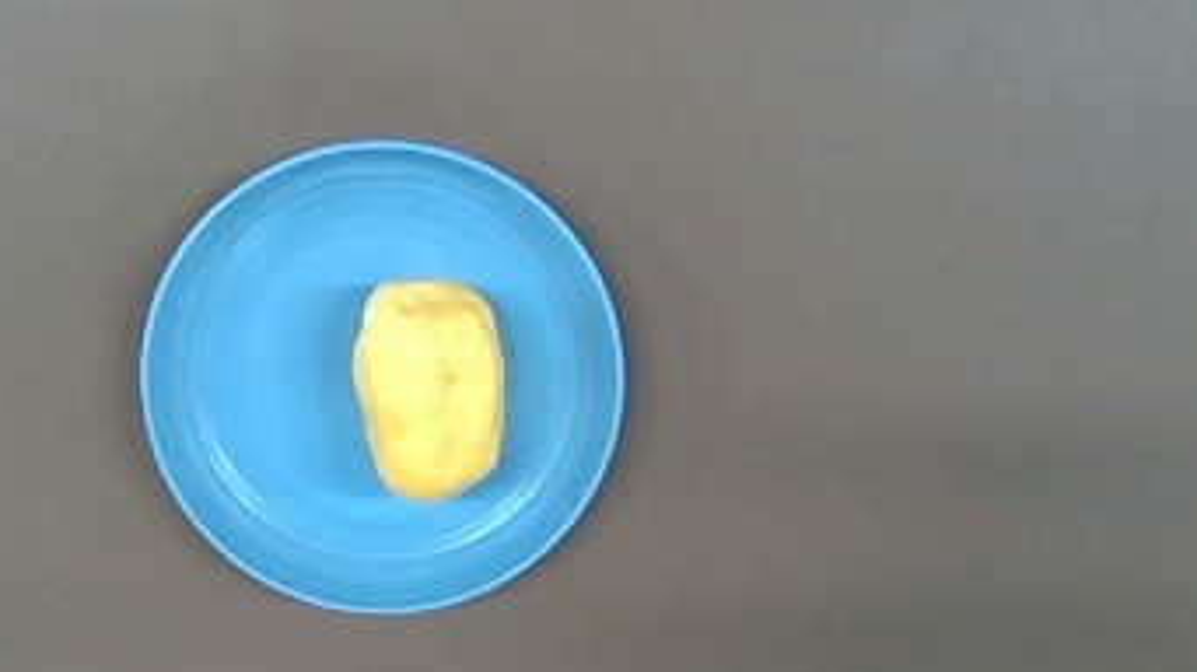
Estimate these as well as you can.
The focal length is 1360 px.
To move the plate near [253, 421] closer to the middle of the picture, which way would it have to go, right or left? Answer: right
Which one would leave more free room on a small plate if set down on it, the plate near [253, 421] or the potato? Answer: the potato
